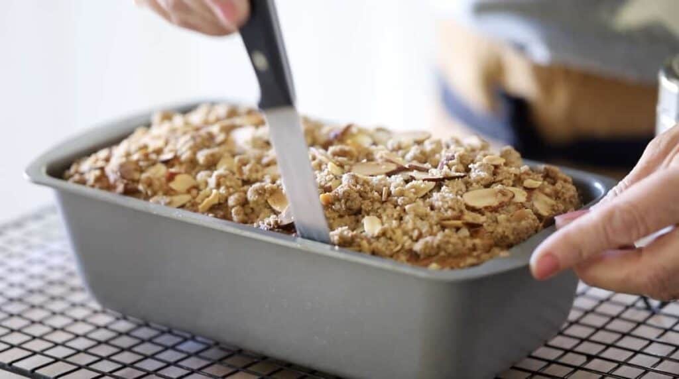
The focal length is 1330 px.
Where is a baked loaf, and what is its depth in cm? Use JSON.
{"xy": [349, 177], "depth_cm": 51.2}
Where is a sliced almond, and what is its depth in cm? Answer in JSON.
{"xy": [433, 177], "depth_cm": 51.2}
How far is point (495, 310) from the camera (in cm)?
47.7
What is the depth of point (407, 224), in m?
0.489
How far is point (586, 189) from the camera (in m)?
0.543
